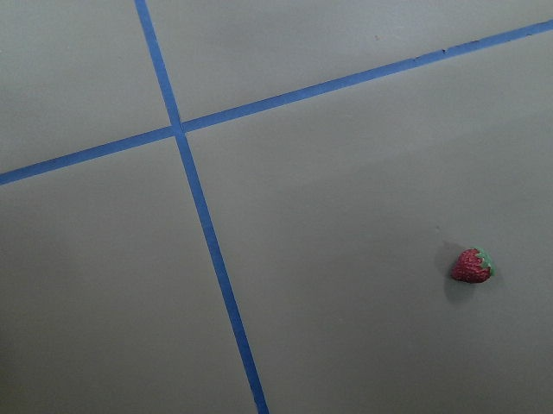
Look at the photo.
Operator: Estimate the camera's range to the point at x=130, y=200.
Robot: 37 cm, roughly.
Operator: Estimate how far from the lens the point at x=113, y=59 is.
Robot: Roughly 37 cm from the viewpoint.
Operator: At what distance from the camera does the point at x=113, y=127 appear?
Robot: Maybe 37 cm.
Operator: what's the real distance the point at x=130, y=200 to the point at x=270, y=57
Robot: It comes to 19 cm.
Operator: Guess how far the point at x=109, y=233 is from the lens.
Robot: Close to 36 cm.
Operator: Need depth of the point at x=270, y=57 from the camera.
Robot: I'd estimate 38 cm.
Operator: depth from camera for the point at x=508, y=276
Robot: Maybe 38 cm.
